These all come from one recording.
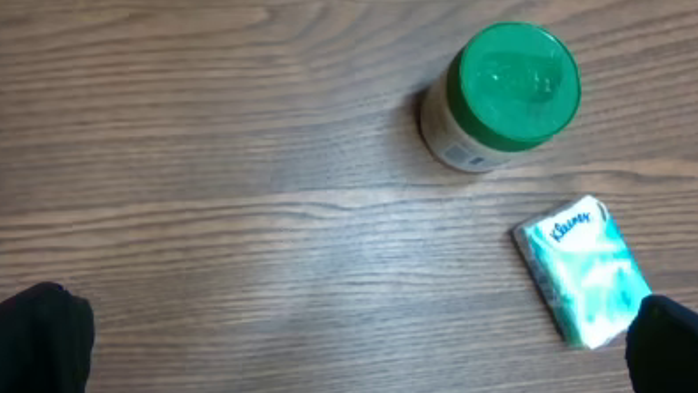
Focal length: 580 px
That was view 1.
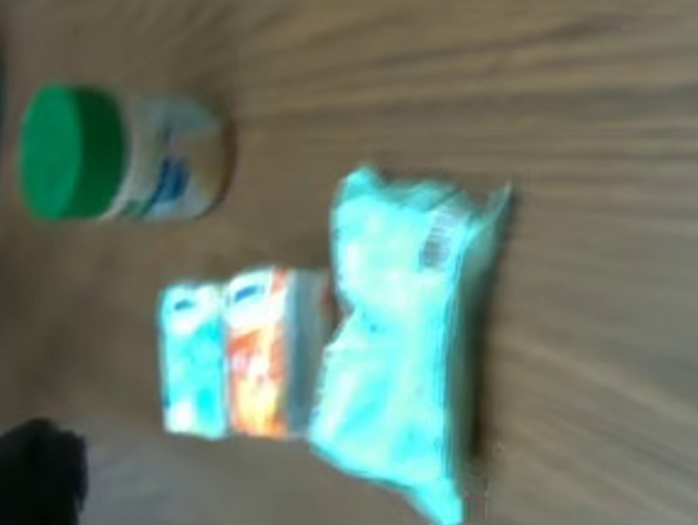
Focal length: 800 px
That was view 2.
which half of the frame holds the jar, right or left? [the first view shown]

right

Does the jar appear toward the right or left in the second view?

left

